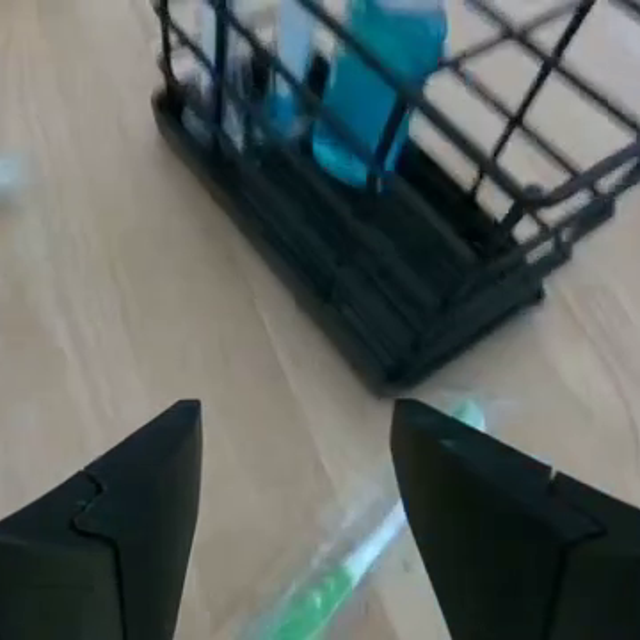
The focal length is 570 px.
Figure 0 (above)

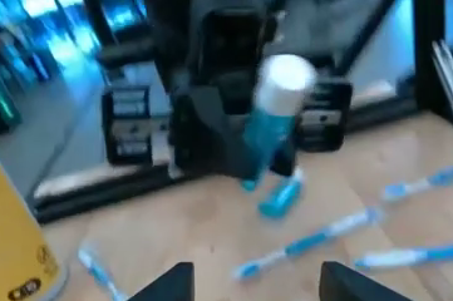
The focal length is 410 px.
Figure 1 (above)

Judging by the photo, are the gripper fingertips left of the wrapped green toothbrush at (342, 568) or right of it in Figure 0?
left

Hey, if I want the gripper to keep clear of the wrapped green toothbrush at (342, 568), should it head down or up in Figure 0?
up

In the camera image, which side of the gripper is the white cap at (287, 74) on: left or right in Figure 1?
right

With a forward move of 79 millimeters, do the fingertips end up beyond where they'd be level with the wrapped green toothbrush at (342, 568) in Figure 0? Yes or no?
Yes.

